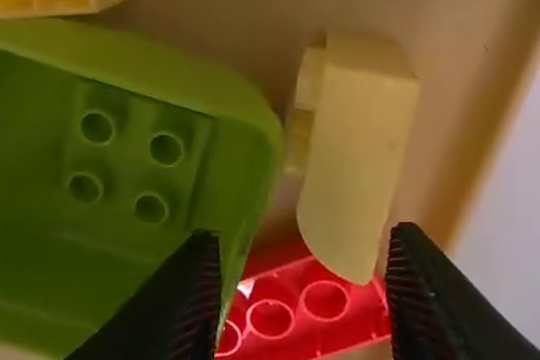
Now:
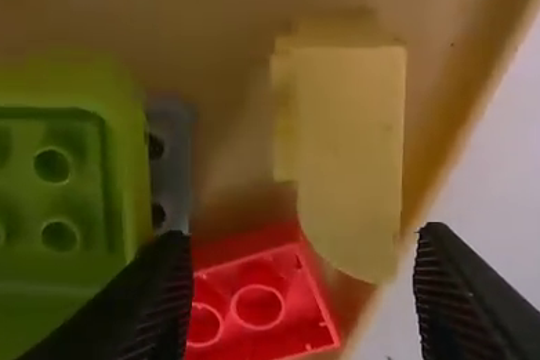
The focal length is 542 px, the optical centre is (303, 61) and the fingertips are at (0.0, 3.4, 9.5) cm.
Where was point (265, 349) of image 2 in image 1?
[335, 339]
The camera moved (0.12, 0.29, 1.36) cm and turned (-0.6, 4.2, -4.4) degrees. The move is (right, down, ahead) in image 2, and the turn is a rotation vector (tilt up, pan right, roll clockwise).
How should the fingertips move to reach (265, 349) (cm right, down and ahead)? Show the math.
Match in image 1: (335, 339)
Lens distortion: small
With the camera's turn undone = (335, 339) rotated by (0.6, -4.2, 4.4) degrees = (274, 332)
Shift in y = 332 - 349 = -17 px
Pixels from centre = 332 - 61 = 271 px
Depth = (focal length * move down - pixels from centre * move ahead) / shift = (542 * 0.29 - 271 * 1.36) / (-17) = (157.18 - 368.56) / (-17) = -211.38 / (-17) = 12.4 cm
Right of the camera = (x - centre x) * depth / focal length = (265 - 303) * 12.4 / 542 = -0.9 cm
Down from the camera = (y - centre y) * depth / focal length = (349 - 61) * 12.4 / 542 = 6.6 cm
Offset = (right, down, depth) - fingertips = (-0.9, 6.6, 12.4) - (0.0, 3.4, 9.5) = (-0.9, 3.2, 2.9) cm
Between the fingers? no
